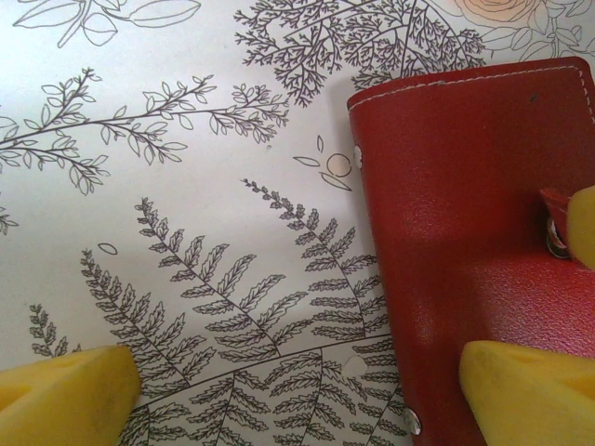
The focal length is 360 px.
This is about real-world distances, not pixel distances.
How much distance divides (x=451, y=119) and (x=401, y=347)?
0.062m

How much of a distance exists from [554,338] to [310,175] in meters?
0.078

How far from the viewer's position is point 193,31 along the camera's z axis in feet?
0.349

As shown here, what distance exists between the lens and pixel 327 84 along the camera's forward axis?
110 mm

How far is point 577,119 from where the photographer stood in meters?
0.100

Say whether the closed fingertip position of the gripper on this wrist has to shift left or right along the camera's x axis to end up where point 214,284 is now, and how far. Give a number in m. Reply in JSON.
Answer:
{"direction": "left", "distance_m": 0.025}

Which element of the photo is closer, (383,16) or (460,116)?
(460,116)

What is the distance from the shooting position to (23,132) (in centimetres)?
9.6

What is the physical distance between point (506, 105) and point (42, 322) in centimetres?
13.4

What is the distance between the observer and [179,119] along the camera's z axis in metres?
0.103

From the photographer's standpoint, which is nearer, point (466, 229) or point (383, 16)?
point (466, 229)

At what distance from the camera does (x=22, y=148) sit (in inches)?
3.77

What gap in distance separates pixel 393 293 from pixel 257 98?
68 millimetres

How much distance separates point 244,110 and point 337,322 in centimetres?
6.7

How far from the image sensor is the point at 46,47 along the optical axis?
0.327 ft

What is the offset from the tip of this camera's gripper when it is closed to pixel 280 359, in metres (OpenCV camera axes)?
(-0.007, 0.003, 0.005)

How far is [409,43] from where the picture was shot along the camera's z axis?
11.6 centimetres

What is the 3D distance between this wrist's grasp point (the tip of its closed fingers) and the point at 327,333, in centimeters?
1.1

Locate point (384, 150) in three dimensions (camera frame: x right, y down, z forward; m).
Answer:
(0.022, -0.019, 0.095)

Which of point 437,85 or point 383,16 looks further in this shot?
point 383,16

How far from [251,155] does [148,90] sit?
0.113 ft

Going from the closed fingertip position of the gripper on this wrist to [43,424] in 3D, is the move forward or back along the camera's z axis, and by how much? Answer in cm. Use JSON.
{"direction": "back", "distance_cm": 3.5}

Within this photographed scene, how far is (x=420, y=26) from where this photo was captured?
4.63 inches

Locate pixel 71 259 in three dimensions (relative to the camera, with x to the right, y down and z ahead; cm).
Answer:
(-6.0, 0.9, 9.4)

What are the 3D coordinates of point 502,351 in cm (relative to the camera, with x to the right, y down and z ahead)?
(4.7, 3.0, 8.3)
